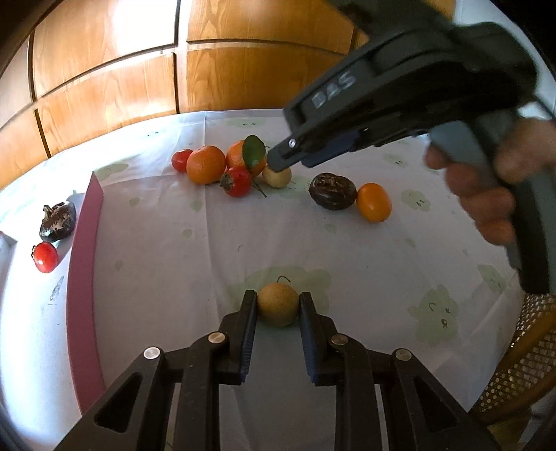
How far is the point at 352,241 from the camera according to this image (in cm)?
17.1

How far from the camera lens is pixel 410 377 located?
49 millimetres

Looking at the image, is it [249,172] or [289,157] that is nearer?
[289,157]

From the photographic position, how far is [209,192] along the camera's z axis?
7.45 inches

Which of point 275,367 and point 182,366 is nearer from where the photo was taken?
point 182,366

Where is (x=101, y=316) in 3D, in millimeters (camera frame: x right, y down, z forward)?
(-113, 48, 97)

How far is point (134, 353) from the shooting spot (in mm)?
89

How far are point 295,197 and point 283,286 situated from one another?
111mm

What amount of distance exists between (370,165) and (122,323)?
1.108 ft

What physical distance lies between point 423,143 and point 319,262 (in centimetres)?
60.9

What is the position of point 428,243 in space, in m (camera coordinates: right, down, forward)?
(0.161, 0.001, 0.185)

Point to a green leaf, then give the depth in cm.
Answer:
(254, 155), 18.5 cm

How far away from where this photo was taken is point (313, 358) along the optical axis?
0.069 metres

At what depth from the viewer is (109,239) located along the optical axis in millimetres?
137

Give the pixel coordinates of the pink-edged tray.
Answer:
(83, 243)

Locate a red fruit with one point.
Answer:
(45, 257)

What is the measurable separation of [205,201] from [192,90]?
13.13 inches

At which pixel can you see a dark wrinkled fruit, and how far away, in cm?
(333, 192), 18.3 cm

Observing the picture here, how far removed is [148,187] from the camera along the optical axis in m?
0.184

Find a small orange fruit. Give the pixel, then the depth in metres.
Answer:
(374, 202), 0.177 metres

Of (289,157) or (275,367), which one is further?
(289,157)

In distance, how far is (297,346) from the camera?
11.0cm

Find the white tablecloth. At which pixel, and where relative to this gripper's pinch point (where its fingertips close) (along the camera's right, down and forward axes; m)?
[209,250], offset (-0.047, -0.029, 0.016)
